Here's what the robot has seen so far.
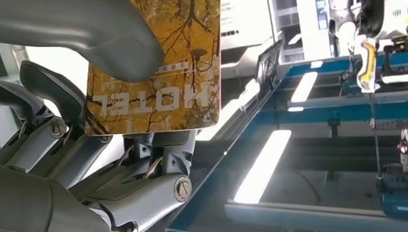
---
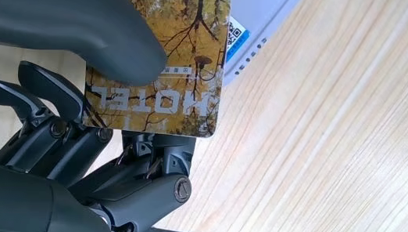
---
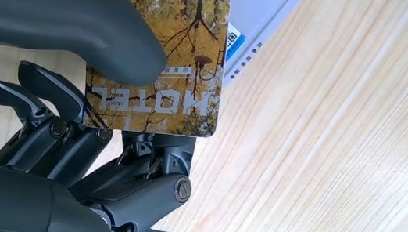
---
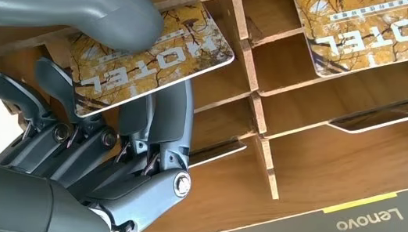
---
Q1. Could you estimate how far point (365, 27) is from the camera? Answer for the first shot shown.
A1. Close to 1.77 m.

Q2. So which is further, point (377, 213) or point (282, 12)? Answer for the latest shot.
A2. Point (377, 213) is more distant.

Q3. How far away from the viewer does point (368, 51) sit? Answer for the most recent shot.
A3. About 0.13 m from the camera.

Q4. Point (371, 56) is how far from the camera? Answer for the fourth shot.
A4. It's roughly 0.13 m from the lens.

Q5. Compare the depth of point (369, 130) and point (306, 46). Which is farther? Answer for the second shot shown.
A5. Point (369, 130), I'd say.

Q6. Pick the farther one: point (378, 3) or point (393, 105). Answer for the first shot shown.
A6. It would be point (393, 105).

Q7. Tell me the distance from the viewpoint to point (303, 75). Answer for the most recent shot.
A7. Roughly 0.15 m.

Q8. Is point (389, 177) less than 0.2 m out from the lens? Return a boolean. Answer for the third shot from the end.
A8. False

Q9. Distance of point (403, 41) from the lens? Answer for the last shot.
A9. 0.13 m.

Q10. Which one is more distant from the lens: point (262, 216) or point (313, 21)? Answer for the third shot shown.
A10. Point (262, 216) is further.

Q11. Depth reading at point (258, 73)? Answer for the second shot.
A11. Around 0.20 m.

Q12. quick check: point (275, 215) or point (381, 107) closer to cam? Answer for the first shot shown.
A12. Point (275, 215) is the nearer one.

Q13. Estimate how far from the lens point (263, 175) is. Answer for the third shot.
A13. Depth: 0.24 m.

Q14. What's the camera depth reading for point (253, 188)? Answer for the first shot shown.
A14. Roughly 2.92 m.

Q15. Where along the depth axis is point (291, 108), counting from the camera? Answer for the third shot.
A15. Around 0.21 m.

